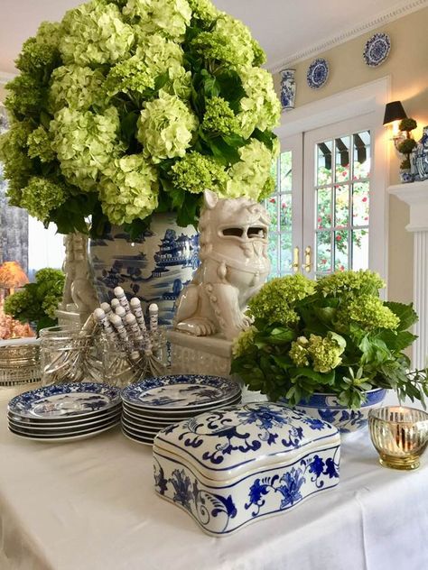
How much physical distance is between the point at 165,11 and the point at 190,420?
0.76 meters

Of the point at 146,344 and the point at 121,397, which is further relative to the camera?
the point at 146,344

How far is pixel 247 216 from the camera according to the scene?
0.89 m

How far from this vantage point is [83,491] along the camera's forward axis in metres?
0.56

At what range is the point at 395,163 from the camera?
3.29 meters

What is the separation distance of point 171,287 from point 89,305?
242mm

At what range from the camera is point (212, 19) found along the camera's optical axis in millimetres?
1030

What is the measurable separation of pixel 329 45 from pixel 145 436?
12.2ft

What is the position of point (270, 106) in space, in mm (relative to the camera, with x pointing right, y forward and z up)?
(119, 1047, 377)

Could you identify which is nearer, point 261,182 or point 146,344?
point 146,344

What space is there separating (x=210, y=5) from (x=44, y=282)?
0.80 metres

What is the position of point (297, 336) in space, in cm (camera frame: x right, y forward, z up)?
(12, 69, -7)

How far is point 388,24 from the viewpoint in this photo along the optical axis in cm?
326

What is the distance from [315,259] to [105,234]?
320 cm

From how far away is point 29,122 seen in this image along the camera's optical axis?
3.39 feet

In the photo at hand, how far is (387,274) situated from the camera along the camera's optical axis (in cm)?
337

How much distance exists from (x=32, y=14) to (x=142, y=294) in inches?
122

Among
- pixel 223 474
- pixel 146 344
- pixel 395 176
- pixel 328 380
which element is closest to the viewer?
pixel 223 474

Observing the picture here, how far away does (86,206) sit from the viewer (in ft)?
3.36

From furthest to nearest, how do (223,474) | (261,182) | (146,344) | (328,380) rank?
(261,182) > (146,344) > (328,380) > (223,474)

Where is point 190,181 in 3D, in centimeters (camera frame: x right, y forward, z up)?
(-5, 94, 20)

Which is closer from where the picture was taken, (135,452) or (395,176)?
(135,452)

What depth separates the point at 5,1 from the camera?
10.2 ft
